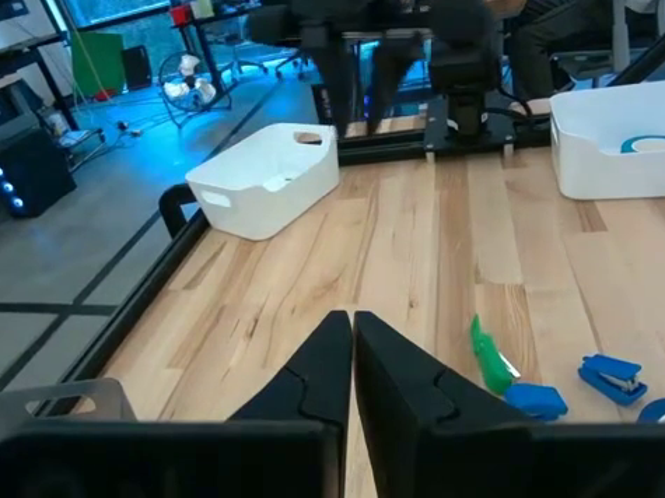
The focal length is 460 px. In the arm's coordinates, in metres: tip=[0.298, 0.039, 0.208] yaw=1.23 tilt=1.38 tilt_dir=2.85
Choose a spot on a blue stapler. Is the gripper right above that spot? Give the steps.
Blue stapler: at (612, 375)
Where the gripper would land: below the image
Offset right in the image ≈ 0.154 m
Offset up in the image ≈ 0.134 m
Image right, in the arm's axes = (cos(yaw), sin(yaw)) = (cos(1.23), sin(1.23)) = (0.334, 0.942)
Image up, in the arm's axes = (-sin(yaw), cos(yaw)) = (-0.942, 0.334)
Move = offset right × image right + offset up × image up = 0.154 × (0.334, 0.942) + 0.134 × (-0.942, 0.334) = (-0.075, 0.190) m
Goal = tip + move = (0.298, 0.039) + (-0.075, 0.190) = (0.223, 0.229) m
Distance to move = √((-0.075)² + 0.190²) = 0.204 m
Lined up (within 0.02 m)? 0.204 ≥ 0.02, so no
